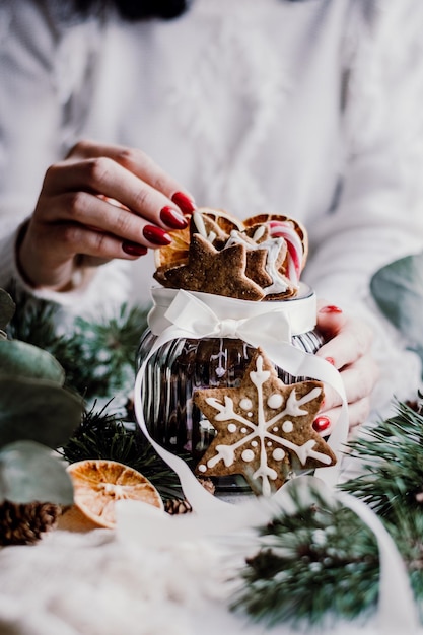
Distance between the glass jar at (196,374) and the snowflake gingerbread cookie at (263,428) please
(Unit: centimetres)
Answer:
5.0 centimeters
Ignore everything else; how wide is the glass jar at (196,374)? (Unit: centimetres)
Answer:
12.0 centimeters
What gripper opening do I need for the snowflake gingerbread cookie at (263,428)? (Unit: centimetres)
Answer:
7.2 centimeters
